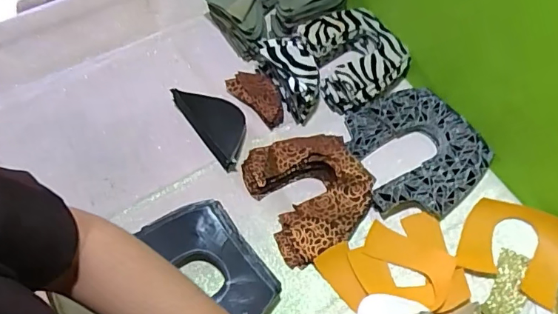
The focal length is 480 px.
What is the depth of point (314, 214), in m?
0.622
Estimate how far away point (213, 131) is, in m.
0.691
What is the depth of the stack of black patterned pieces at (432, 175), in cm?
67.8
